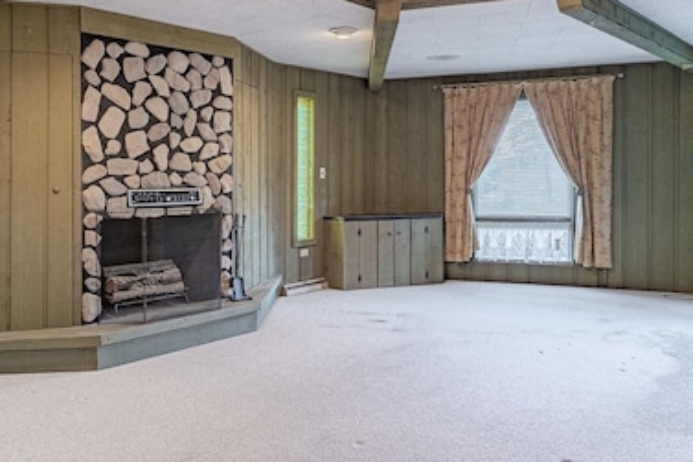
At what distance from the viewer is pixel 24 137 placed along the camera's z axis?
3848mm

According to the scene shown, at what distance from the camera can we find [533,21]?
4844mm

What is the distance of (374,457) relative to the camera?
9.13ft

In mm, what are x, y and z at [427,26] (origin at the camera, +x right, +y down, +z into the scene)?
(622, -1601, 4921)

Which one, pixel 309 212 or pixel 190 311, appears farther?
pixel 309 212

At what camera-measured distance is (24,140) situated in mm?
3853

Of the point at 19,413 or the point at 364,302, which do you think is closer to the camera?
the point at 19,413

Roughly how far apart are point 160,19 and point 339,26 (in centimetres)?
136

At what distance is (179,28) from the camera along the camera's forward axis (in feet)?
14.9

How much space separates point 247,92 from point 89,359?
2.67 m

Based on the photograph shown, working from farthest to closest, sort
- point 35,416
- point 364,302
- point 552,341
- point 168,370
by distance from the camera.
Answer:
point 364,302 → point 552,341 → point 168,370 → point 35,416

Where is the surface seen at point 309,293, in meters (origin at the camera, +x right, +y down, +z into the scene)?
(-0.40, 0.63, 6.53)

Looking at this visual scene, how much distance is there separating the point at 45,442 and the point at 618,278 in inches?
234

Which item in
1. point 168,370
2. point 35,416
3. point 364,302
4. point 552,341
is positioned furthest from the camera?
point 364,302

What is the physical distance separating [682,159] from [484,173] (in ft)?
6.22

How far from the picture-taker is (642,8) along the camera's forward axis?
4.54 m

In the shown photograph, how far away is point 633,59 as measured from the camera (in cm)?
654

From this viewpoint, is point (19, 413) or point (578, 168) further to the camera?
point (578, 168)

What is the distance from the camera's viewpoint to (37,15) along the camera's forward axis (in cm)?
382

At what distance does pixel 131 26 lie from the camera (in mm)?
4209

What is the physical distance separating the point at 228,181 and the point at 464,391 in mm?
2453

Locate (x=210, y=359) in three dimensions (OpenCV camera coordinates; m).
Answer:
(-0.90, 0.84, 4.14)

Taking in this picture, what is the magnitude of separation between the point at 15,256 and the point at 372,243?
149 inches
